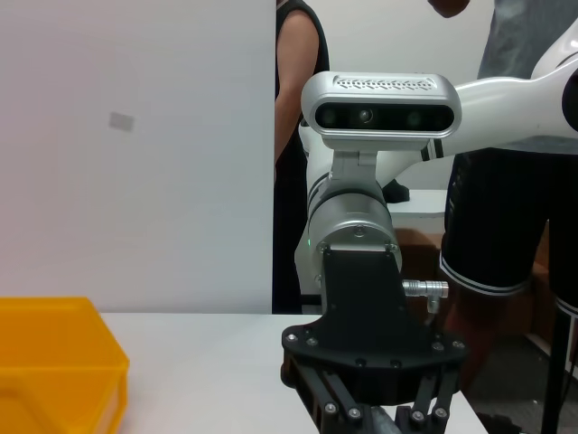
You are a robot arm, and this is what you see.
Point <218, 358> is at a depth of 63 cm.
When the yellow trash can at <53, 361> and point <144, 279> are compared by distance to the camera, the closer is the yellow trash can at <53, 361>.
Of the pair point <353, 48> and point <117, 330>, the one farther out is point <353, 48>.
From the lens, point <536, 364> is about 217 cm away.
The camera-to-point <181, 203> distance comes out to 76 cm.
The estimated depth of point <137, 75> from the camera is 72 cm.
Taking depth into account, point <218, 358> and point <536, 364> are 191 cm apart.
